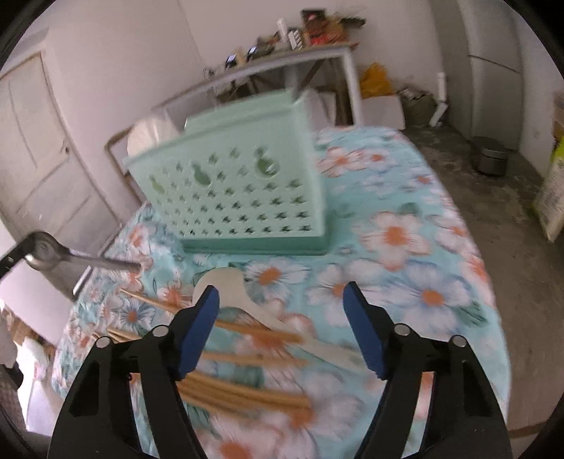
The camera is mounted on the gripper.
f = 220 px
The distance between the lens and the point at (x=382, y=346) is 6 cm.
Along the camera's viewing axis, the point at (x=286, y=118) is 12 cm out.
The point at (x=164, y=92) and the point at (x=382, y=346) are 232 cm apart.
Seen from the camera, the point at (x=164, y=92) lies at a depth of 154 cm.
The scene depth at the point at (x=153, y=163) is 16 cm.
The picture puts the point at (x=244, y=238) at a depth of 22 cm.
